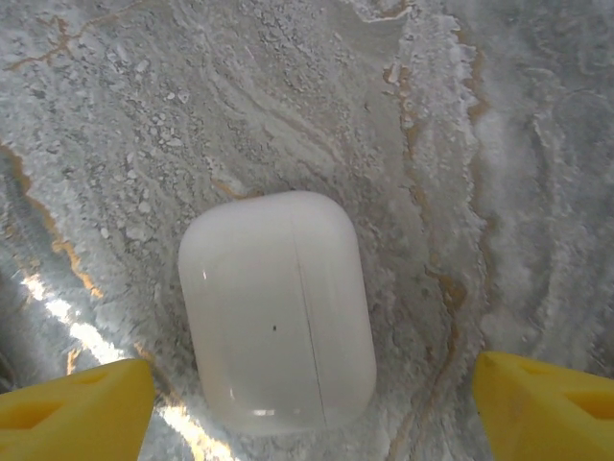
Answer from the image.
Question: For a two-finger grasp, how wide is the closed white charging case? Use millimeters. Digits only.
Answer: 43

